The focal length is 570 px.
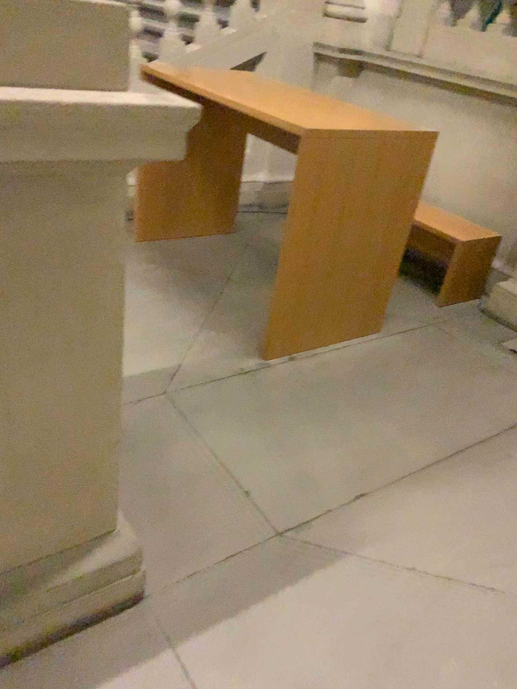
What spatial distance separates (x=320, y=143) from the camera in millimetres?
2328

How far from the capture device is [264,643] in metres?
1.54

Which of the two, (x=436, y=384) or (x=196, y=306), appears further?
(x=196, y=306)

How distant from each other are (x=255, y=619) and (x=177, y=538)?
0.35 meters

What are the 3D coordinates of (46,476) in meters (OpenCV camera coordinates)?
(-0.48, 0.31, 1.29)

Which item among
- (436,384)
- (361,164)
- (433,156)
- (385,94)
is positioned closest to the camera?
(361,164)

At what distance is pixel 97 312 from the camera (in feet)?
3.82

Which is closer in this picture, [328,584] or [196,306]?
[328,584]

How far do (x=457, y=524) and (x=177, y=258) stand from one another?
2403 mm

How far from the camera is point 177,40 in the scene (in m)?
3.81

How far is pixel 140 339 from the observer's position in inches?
110

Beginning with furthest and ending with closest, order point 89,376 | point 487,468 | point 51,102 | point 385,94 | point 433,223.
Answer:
point 385,94
point 433,223
point 487,468
point 89,376
point 51,102

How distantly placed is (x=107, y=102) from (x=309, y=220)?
166 cm

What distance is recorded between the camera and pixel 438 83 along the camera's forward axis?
409 cm

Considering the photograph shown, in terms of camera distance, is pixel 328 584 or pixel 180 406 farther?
pixel 180 406

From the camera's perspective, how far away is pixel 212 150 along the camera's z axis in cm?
380

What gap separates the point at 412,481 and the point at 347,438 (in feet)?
1.01

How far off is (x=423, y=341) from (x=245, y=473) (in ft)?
5.04

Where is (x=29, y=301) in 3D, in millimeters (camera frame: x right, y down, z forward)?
(-419, -66, 1053)

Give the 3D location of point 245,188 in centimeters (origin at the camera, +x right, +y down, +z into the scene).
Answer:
(-10, -124, 479)

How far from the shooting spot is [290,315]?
276 cm

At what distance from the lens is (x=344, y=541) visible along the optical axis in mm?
1904

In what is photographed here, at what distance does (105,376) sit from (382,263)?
202cm
